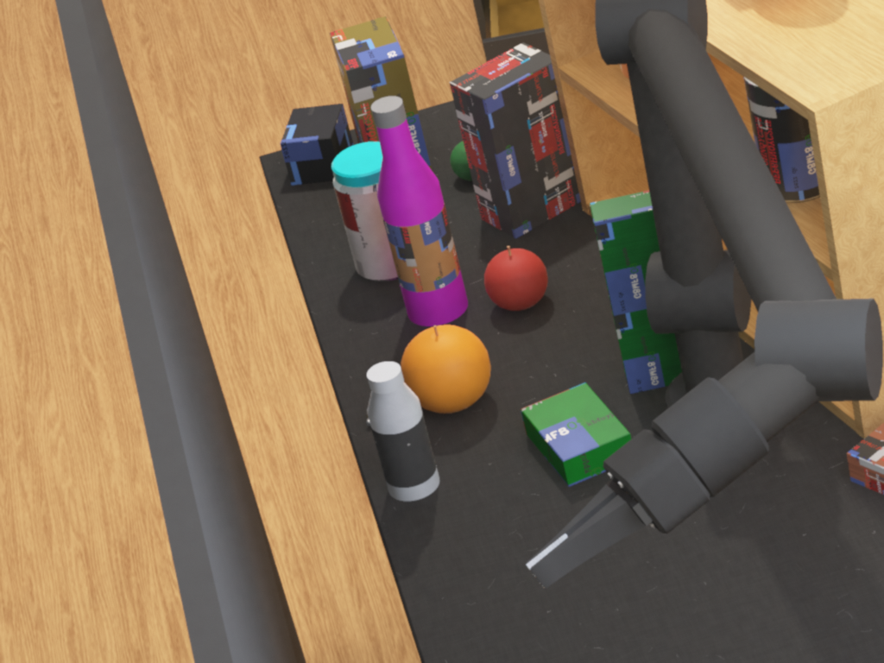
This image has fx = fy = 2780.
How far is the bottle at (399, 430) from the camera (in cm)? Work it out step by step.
Physical size ≈ 4.7 cm
Endpoints: (373, 438), (425, 424)
Apparent size = √((425 - 373)² + (438 - 424)²) = 54 px
Depth = focal length × physical size / apparent size = 2780 × 4.7 / 54 = 242.0 cm
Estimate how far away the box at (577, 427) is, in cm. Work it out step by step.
Physical size ≈ 7.1 cm
Endpoints: (543, 456), (605, 405)
Apparent size = √((605 - 543)² + (456 - 405)²) = 80 px
Depth = focal length × physical size / apparent size = 2780 × 7.1 / 80 = 246.7 cm
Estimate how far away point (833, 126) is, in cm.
222.6
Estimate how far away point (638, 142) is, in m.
2.775
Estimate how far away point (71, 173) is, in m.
4.571
